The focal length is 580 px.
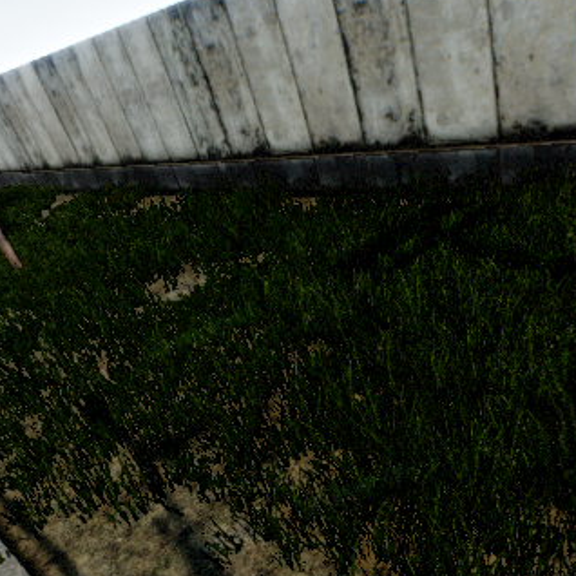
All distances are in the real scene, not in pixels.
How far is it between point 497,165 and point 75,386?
684 cm

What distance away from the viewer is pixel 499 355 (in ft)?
17.4

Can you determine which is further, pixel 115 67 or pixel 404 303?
pixel 115 67

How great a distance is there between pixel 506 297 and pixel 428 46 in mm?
4432

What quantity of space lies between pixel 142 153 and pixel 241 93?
465 centimetres

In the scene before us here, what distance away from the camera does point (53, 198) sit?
19617 mm

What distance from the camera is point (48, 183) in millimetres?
21008

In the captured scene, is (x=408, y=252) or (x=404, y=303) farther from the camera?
(x=408, y=252)

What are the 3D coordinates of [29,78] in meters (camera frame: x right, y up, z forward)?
(-7.42, 5.76, 17.86)

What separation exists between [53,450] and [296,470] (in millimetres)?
2882

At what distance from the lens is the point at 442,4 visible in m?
8.60

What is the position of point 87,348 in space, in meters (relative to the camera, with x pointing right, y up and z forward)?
(-2.98, -0.94, 8.53)

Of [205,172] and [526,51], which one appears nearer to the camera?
[526,51]

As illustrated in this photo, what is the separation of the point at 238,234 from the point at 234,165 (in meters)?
3.09

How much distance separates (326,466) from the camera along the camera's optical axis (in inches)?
185

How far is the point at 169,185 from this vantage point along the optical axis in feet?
51.2

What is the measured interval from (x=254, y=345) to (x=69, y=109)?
13.1 meters

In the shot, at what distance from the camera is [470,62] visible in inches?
342

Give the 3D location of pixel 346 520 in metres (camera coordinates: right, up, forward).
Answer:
(0.45, -1.81, 4.25)

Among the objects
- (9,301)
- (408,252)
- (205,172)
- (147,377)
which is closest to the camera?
(147,377)

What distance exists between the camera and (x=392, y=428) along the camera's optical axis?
5.07 metres

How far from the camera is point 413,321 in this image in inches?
243

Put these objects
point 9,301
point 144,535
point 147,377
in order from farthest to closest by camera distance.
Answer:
point 9,301 > point 147,377 > point 144,535
